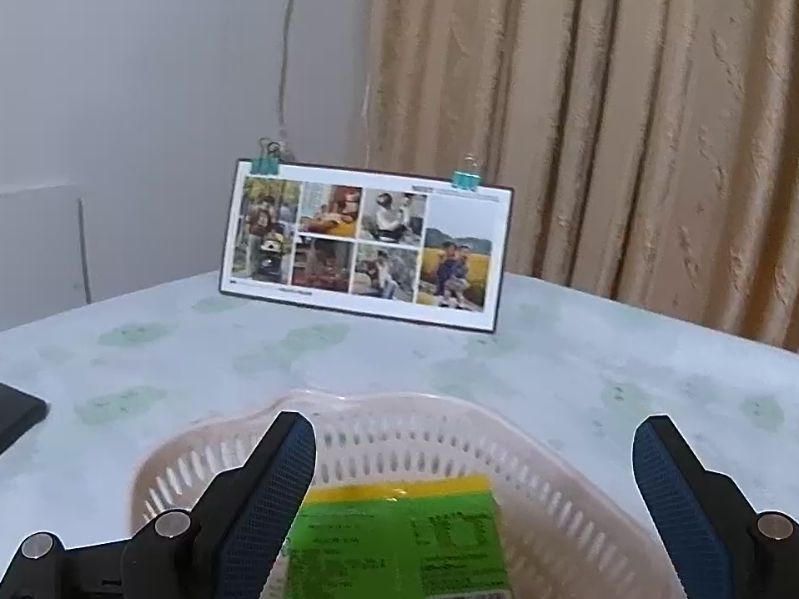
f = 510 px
The true width of the photo collage card is 140 millimetres.
Between the basket and the photo collage card, the one lying at greater depth is the photo collage card.
The real-world distance between the basket at column 587, row 573 and the photo collage card at column 416, row 249 is approximately 375 millimetres.
